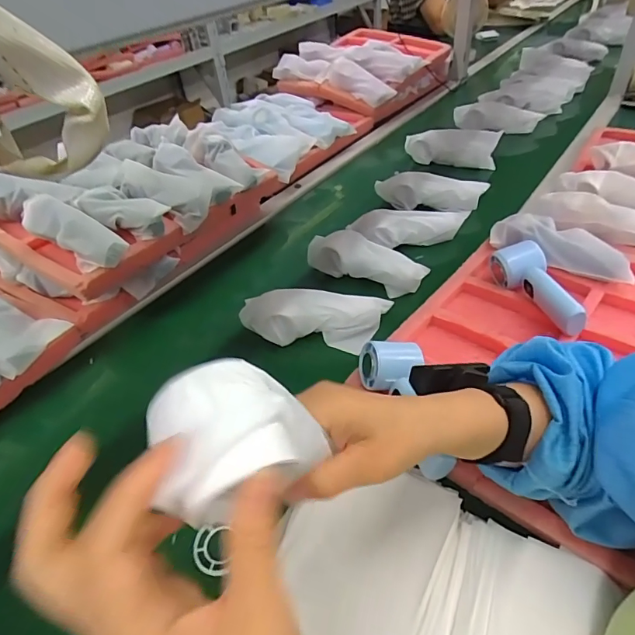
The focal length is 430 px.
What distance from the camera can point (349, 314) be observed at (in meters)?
0.575

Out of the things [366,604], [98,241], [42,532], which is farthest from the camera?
[98,241]

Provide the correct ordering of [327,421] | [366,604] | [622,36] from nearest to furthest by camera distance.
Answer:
[327,421]
[366,604]
[622,36]

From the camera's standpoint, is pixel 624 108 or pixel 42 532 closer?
pixel 42 532

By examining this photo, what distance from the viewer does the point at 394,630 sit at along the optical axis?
0.333m

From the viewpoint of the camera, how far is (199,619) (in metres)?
0.158

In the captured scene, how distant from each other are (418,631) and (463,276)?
0.424 m

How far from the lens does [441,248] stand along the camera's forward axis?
75.0 cm

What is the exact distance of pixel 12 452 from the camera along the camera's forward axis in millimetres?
580

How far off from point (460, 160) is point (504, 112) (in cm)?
22.2

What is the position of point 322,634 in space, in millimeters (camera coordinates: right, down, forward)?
(4, 239, 328)

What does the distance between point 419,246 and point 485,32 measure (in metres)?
1.461

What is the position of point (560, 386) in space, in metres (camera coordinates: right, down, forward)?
(0.188, 0.054, 0.335)

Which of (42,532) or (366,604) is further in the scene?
(366,604)

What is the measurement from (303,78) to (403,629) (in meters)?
1.221

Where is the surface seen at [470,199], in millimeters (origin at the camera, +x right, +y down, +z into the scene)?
(274, -211, 779)

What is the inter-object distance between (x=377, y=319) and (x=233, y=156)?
43.1cm

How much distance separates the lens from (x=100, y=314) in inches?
25.37

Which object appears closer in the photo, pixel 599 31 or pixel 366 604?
pixel 366 604

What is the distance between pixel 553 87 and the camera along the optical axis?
1.081 metres

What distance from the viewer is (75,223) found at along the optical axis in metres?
0.604

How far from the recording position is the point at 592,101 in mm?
1394

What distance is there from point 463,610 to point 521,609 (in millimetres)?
44
